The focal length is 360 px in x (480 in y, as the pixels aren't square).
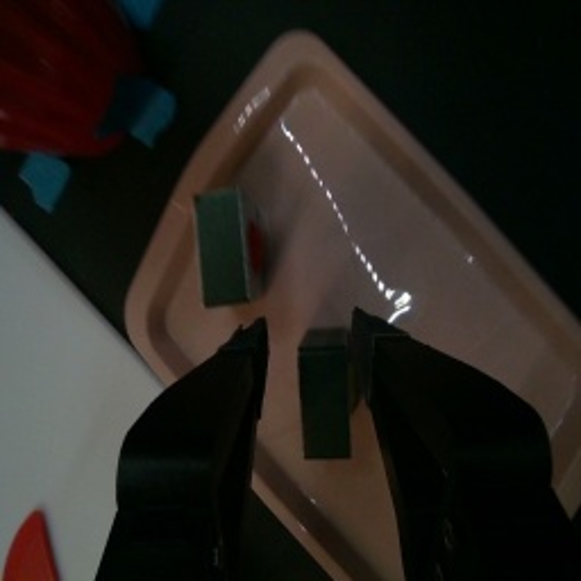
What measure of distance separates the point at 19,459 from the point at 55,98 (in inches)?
6.09

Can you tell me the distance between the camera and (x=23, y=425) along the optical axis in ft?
0.644

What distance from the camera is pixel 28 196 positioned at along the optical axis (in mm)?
192

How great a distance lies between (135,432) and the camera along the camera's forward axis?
7.5 centimetres

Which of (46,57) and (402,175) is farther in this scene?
(402,175)

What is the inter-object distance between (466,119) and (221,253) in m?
0.127

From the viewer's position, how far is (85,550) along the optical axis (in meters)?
0.195

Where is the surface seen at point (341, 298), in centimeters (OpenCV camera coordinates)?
(2.4, 0.2, 17.8)

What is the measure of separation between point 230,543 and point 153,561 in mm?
37

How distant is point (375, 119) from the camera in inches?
6.69

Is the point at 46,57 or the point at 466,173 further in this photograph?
the point at 466,173

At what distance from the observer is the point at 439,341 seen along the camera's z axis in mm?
175

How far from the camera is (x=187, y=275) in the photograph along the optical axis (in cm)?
18.3

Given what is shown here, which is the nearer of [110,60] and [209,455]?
[209,455]

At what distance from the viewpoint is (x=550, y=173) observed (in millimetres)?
168

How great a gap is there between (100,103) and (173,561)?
0.145 metres

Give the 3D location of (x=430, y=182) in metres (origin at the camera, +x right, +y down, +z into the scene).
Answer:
(0.066, -0.039, 0.169)

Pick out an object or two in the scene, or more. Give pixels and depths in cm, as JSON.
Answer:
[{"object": "pink tray", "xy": [452, 296], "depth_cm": 17.4}]
